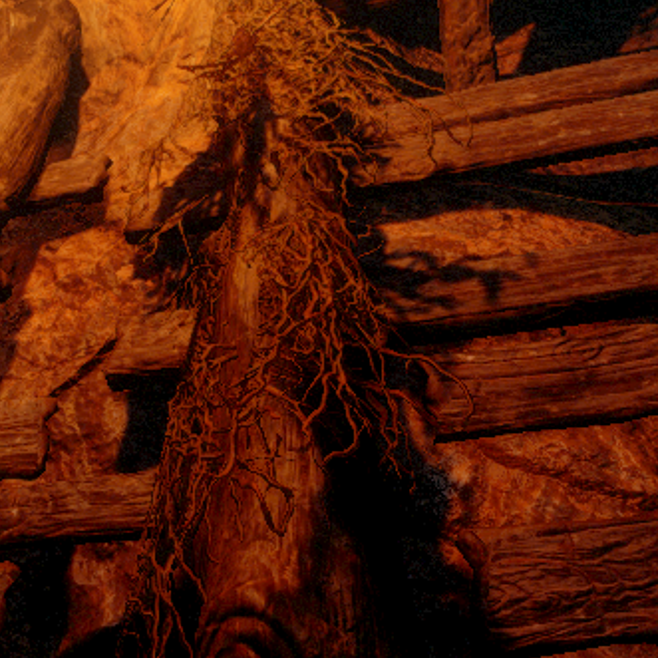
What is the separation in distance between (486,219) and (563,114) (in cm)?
46

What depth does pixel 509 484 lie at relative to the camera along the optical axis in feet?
4.63

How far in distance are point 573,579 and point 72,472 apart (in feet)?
4.44

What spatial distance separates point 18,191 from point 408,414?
1.61m

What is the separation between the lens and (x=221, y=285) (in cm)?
140

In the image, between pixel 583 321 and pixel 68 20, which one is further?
pixel 68 20

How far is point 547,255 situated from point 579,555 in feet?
2.86

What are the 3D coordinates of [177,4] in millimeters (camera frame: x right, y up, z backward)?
(-703, 1435, -3020)

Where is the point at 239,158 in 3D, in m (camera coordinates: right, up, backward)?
(-0.25, 0.44, -1.74)

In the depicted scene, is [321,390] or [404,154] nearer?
[321,390]

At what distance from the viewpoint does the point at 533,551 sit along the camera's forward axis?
125 cm

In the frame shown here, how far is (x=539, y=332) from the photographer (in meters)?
1.75

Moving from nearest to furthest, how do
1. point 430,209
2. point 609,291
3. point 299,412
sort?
1. point 299,412
2. point 609,291
3. point 430,209

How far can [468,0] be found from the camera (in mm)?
2664

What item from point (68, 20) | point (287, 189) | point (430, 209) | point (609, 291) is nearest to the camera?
point (287, 189)

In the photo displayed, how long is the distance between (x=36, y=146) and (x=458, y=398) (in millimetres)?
1884

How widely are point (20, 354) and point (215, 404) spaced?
1244 mm

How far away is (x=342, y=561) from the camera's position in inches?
35.0

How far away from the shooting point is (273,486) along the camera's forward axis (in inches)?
37.6

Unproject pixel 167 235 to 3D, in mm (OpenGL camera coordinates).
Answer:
(-575, 318, -2239)

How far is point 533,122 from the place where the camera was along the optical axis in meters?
2.34

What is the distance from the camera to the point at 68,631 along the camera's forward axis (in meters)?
1.50
